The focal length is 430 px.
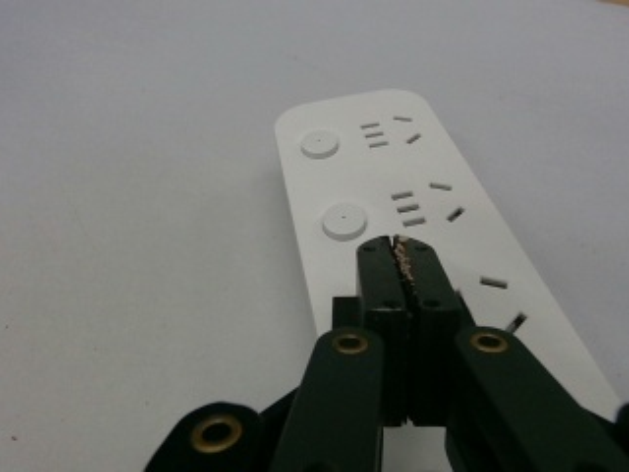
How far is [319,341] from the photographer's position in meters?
0.07

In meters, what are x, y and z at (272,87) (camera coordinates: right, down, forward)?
(-0.024, -0.088, 0.255)

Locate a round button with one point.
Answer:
[346, 219]

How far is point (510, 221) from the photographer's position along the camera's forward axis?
0.17 m

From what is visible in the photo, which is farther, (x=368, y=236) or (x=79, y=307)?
(x=79, y=307)

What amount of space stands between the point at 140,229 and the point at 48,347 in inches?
2.24

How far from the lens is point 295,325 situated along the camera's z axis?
0.15 m

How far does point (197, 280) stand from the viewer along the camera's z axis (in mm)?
171

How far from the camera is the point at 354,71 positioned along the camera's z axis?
257 millimetres

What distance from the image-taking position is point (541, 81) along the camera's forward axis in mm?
232

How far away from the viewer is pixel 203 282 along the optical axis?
170mm

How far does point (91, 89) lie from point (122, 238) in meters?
0.14

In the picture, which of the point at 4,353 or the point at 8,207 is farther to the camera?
the point at 8,207

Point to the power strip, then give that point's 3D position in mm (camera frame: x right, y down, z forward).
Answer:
[398, 187], at (29, -17, 147)

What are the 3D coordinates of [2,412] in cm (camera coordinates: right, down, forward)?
(-10.0, 5.7, 14.6)

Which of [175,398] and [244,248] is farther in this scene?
[244,248]

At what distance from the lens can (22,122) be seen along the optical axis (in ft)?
0.84

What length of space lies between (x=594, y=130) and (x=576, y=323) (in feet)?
0.38

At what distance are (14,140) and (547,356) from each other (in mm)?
275
